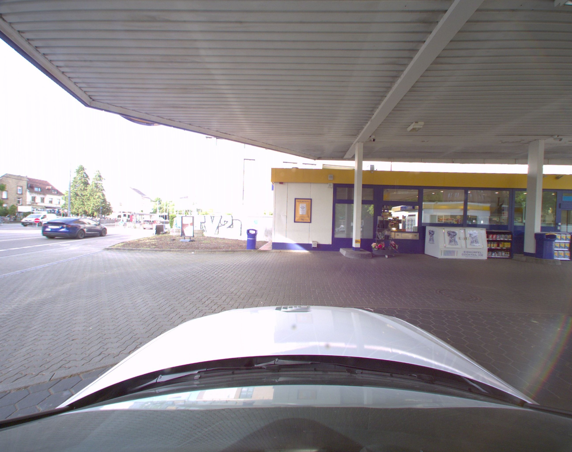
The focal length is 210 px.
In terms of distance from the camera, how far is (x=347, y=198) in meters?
9.42

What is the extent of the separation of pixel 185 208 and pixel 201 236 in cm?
300

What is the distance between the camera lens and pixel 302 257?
8.05 meters

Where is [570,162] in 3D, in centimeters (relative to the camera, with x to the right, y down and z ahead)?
(1365, -297, 1042)

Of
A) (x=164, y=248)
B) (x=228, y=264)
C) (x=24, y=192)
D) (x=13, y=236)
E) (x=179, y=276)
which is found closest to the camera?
(x=179, y=276)

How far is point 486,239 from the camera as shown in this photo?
355 inches

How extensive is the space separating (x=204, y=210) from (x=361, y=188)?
34.6m

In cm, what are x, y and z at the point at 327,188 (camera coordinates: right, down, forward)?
(162, -157, 935)

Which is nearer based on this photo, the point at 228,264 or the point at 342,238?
the point at 228,264

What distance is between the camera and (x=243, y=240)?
1529cm

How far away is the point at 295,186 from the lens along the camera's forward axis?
935 cm

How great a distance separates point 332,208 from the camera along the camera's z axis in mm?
9342

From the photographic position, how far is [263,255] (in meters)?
8.49

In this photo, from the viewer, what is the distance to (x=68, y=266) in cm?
746

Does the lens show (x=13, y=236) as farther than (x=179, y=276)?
Yes

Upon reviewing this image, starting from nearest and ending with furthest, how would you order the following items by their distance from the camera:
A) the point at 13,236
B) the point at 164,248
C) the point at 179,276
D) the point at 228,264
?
the point at 179,276 < the point at 228,264 < the point at 164,248 < the point at 13,236

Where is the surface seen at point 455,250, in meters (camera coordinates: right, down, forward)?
(6.37, 0.98, 8.22)

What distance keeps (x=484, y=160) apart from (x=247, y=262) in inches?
486

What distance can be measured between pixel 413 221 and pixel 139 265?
36.1 feet

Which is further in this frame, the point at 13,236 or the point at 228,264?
the point at 13,236

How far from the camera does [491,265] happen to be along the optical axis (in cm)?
719

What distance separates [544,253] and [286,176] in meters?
10.0

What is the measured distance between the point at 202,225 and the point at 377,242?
15344 mm
